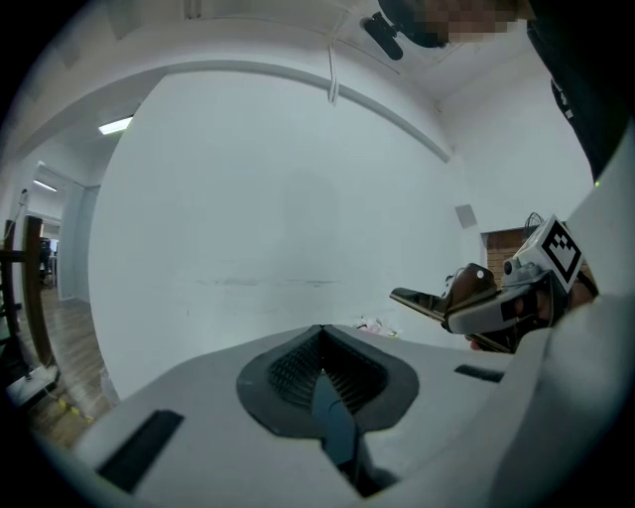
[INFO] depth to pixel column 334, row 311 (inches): 22.5
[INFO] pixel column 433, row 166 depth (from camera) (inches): 37.6
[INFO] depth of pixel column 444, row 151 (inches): 38.4
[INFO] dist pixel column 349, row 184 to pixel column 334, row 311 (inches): 21.6
